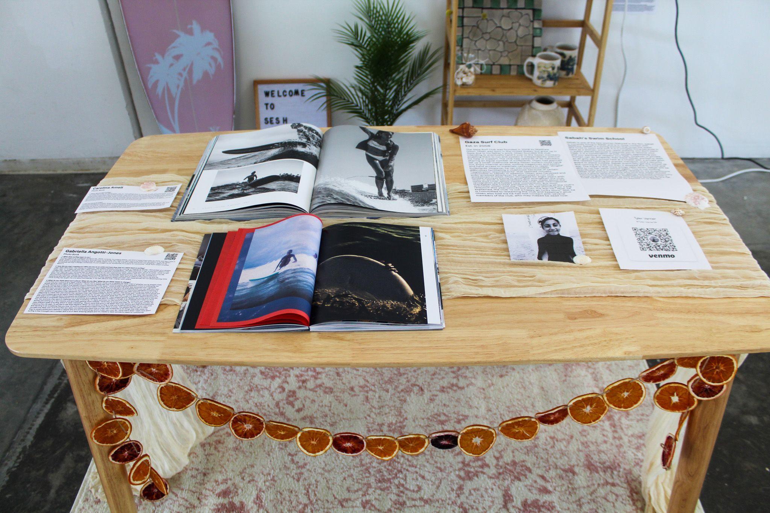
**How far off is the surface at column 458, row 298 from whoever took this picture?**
around 124cm

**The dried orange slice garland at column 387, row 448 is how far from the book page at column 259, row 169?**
around 55cm

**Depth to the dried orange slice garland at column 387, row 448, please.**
around 140cm

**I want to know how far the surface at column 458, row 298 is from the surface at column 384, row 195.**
around 27cm

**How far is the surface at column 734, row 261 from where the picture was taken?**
around 129cm

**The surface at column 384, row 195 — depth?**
around 141cm

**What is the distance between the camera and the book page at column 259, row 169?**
around 146cm

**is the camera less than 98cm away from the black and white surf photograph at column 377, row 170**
no

